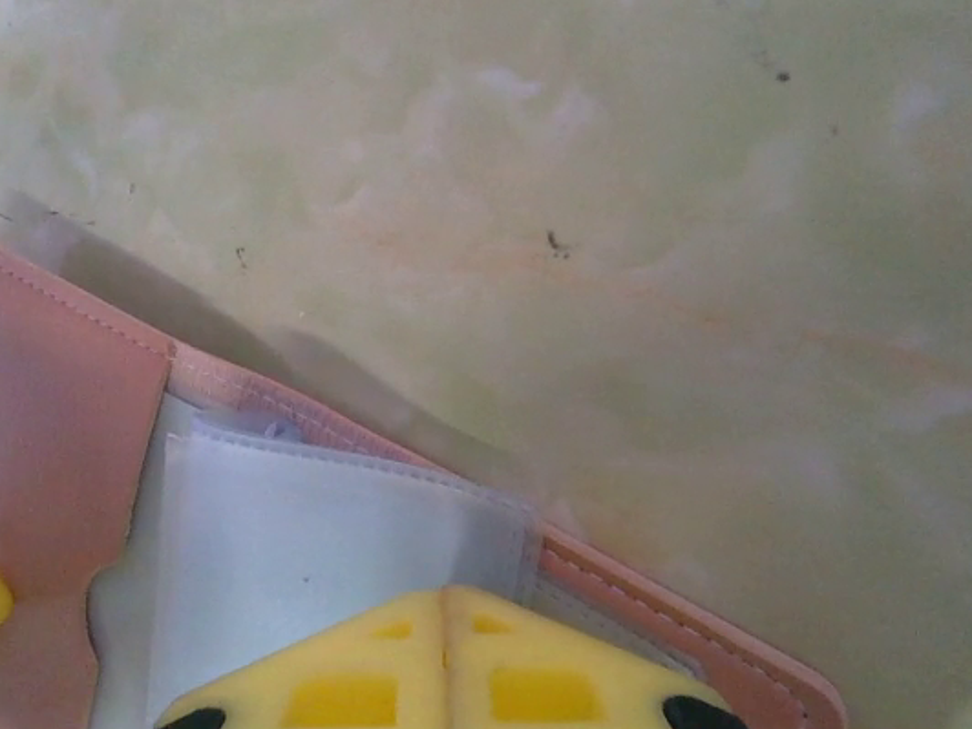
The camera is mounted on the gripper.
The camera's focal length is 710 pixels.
<question>Straight-line distance, gripper fingertips to the holder @ (22,380)?
Options: 187 mm | 94 mm</question>
<answer>94 mm</answer>
